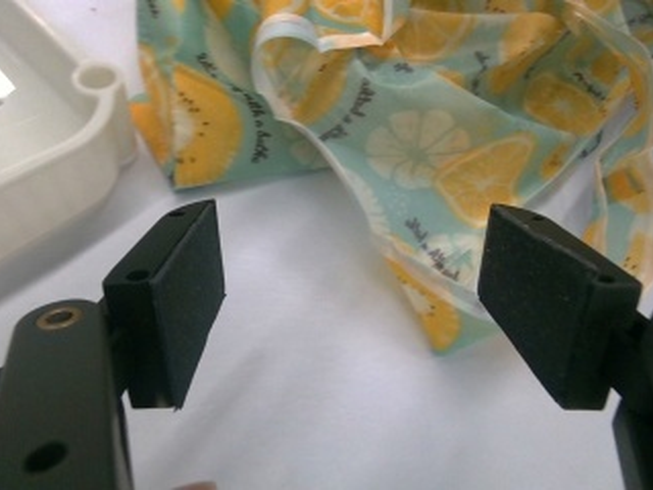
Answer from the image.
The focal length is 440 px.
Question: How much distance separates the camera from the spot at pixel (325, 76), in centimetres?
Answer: 15.9 centimetres

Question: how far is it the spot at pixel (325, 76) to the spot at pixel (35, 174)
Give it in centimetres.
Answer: 10.1 centimetres

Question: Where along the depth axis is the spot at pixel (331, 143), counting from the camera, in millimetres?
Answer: 166 millimetres

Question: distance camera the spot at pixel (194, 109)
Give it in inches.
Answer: 6.7 inches

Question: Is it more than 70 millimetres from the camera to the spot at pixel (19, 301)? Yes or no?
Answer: yes

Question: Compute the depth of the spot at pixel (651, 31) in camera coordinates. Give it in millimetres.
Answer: 223 millimetres

